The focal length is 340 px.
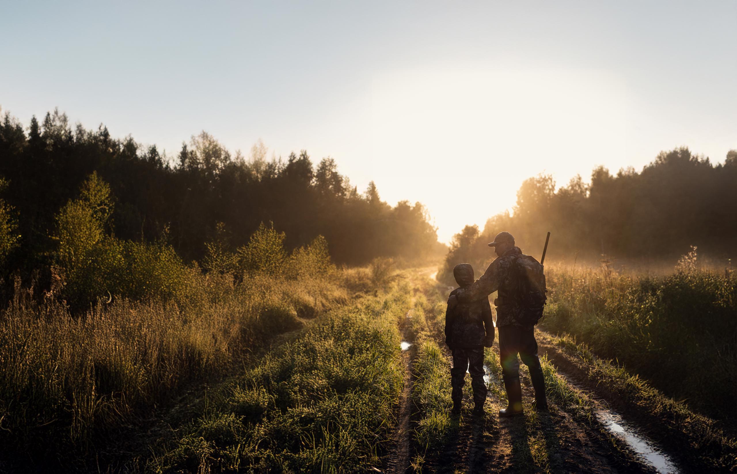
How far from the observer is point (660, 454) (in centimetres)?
362

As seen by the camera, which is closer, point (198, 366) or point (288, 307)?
point (198, 366)

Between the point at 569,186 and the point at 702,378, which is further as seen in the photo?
the point at 569,186

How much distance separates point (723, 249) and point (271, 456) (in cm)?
3567

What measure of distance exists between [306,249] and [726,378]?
22576 millimetres

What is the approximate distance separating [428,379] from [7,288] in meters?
14.5

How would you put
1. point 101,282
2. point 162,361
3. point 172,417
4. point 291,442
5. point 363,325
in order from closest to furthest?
point 291,442
point 172,417
point 162,361
point 363,325
point 101,282

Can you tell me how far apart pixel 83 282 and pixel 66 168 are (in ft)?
124

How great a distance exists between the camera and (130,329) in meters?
6.74

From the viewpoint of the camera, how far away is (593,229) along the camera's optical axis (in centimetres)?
3578

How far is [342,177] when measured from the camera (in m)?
50.5

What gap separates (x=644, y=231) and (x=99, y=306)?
38418 mm

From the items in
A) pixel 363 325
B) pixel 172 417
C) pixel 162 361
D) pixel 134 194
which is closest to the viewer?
pixel 172 417

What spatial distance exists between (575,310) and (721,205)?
28306 millimetres

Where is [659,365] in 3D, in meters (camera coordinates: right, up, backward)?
(5.30, -2.33, -6.22)

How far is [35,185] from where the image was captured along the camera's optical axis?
112 ft

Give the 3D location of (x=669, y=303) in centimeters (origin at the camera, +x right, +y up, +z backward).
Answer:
(704, -156, -800)

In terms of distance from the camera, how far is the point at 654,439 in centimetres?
394

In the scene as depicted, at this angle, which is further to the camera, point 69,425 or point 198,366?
point 198,366

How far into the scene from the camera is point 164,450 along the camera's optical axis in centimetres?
392

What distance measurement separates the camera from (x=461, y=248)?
34.4 m

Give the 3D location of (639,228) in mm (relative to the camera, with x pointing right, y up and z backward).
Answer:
(24675, 772, -31109)

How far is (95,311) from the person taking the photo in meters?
9.30
